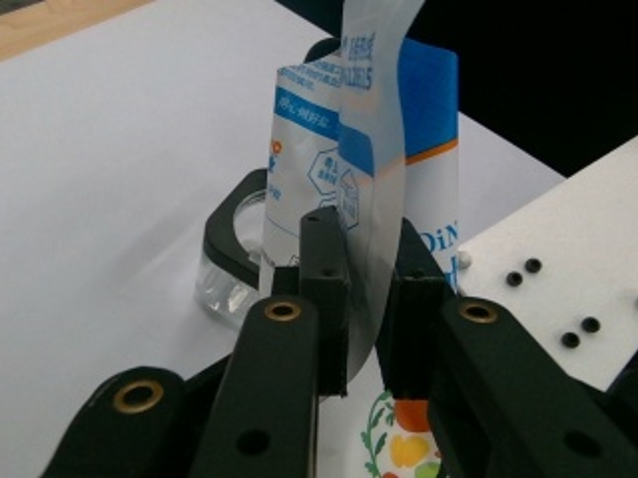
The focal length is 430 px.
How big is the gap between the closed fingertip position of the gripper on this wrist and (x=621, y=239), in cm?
7.9

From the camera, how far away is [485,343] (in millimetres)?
66

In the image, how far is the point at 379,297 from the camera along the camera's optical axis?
0.283ft

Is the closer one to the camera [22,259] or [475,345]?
[475,345]

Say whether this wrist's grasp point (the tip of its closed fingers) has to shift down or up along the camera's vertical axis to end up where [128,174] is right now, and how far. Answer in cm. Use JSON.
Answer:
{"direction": "up", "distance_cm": 5.3}

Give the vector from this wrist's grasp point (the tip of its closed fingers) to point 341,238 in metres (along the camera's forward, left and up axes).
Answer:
(-0.014, 0.002, 0.002)

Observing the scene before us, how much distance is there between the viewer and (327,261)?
3.41 inches

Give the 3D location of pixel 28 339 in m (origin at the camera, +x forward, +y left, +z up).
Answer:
(0.248, 0.170, -0.059)

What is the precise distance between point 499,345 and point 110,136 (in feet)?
1.19

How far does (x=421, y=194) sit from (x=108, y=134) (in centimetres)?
31.9

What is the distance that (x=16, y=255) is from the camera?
27.3cm

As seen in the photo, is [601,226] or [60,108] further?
[60,108]

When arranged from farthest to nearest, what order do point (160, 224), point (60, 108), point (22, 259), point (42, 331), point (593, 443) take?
1. point (60, 108)
2. point (160, 224)
3. point (22, 259)
4. point (42, 331)
5. point (593, 443)

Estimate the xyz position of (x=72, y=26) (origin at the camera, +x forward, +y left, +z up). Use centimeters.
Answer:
(42.9, 24.9, 21.5)

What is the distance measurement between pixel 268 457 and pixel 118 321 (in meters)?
0.26

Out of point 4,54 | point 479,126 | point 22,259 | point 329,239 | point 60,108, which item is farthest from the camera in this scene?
point 479,126

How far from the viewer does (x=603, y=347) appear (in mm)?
115

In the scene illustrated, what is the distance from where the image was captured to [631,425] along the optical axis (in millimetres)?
57

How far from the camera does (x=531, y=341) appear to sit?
67mm

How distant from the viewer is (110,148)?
344 millimetres

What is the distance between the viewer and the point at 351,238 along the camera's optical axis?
0.10m

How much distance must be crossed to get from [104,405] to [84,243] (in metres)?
0.27

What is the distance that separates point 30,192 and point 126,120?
0.334ft

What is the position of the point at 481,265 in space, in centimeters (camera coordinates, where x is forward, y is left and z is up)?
(12.8, -4.8, -0.8)

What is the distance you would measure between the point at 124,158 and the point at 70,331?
0.484ft

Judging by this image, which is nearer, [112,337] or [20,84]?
[112,337]

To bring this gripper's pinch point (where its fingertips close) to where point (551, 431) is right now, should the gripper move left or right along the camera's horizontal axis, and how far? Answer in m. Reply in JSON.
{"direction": "right", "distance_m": 0.020}
